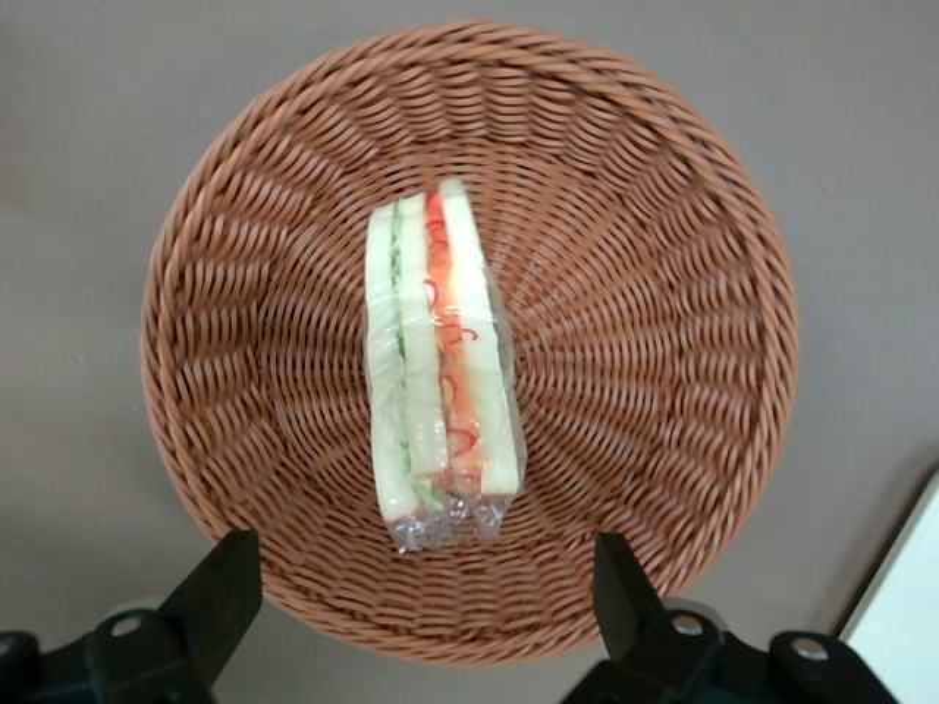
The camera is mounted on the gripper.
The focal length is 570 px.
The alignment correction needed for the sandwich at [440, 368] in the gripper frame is 0.001 meters right and 0.042 meters up.
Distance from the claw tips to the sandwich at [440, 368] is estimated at 0.064 meters.
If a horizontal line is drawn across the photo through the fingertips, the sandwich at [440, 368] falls above it.
